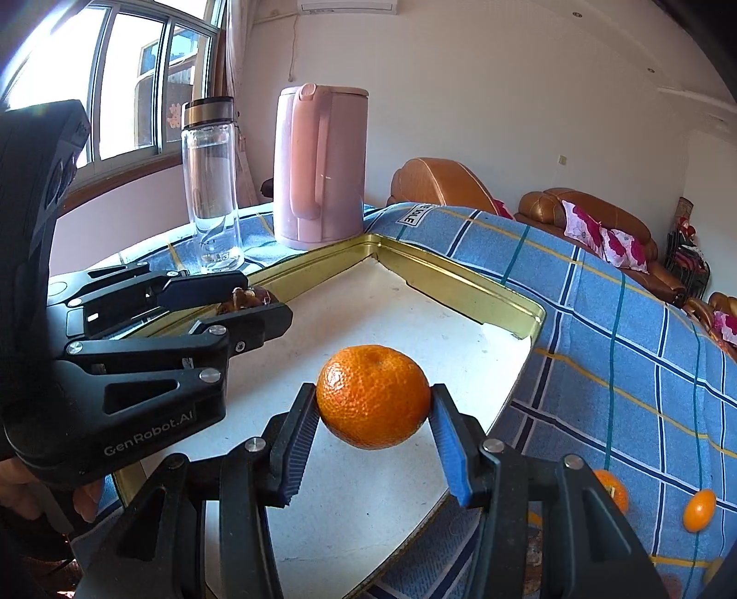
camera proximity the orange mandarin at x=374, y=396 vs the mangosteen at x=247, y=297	orange mandarin
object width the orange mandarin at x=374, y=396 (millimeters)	46
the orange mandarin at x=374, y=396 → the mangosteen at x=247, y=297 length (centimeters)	9.0
